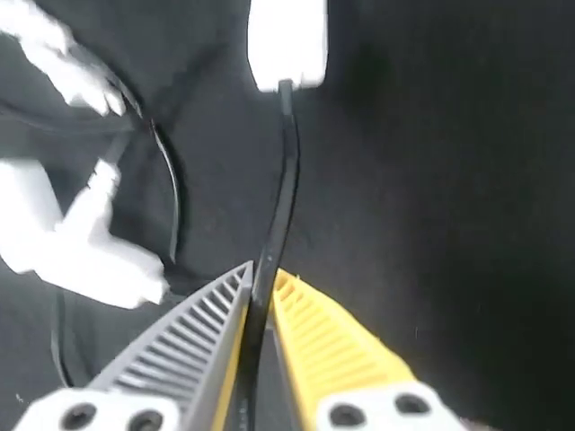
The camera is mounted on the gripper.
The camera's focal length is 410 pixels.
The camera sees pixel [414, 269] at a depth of 19 cm.
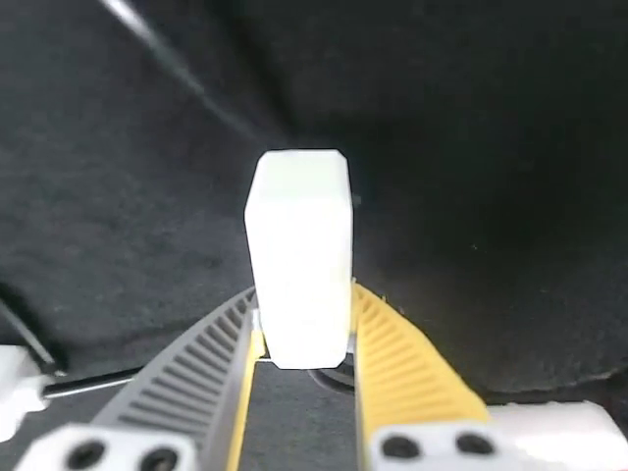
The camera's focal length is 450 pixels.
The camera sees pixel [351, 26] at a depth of 11 cm.
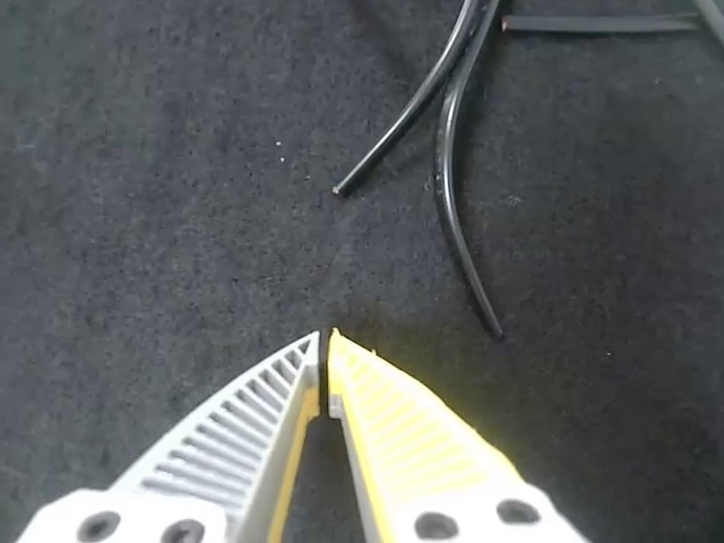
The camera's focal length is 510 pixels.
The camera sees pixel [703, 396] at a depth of 14 cm.
